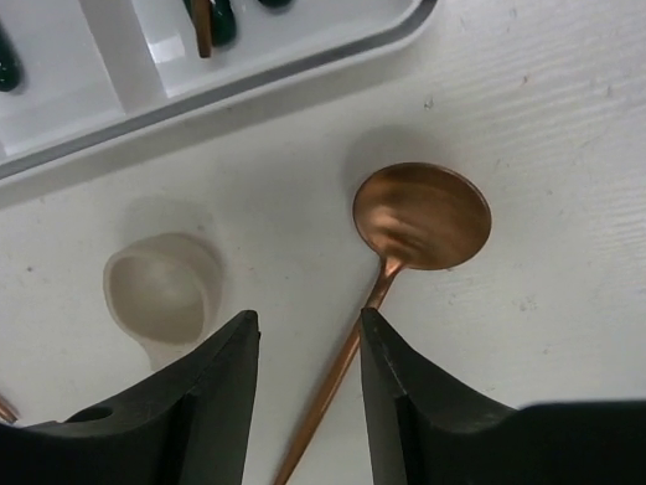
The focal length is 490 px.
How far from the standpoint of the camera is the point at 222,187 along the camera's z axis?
199 millimetres

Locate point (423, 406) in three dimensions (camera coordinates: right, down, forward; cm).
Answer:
(1.5, 2.5, 7.4)

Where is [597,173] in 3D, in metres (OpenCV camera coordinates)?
(0.096, -0.024, 0.171)

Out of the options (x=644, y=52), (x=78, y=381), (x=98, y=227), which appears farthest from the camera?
(x=78, y=381)

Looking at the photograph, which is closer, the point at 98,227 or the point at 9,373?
the point at 98,227

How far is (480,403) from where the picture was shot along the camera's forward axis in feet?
0.247

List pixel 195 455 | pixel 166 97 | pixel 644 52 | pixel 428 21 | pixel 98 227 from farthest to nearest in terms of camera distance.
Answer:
pixel 98 227
pixel 166 97
pixel 644 52
pixel 428 21
pixel 195 455

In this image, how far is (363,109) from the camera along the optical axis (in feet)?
0.585

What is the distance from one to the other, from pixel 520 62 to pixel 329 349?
0.444 ft

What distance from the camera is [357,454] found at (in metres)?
0.236

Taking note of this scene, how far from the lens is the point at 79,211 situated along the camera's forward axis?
215 mm

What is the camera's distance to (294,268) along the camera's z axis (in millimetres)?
206

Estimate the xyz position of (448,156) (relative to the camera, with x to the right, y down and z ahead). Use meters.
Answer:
(0.046, -0.031, 0.179)

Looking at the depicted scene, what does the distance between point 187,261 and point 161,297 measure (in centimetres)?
3.3

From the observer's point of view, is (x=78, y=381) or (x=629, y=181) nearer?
(x=629, y=181)

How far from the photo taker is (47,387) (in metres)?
0.258

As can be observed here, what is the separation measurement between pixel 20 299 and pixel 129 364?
6.2cm

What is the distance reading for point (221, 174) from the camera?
19.7 cm

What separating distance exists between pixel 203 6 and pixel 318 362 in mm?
148

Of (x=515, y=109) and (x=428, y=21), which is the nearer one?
(x=428, y=21)

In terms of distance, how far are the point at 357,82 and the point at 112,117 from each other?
97mm

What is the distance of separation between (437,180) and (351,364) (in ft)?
0.314

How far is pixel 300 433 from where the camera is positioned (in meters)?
0.233
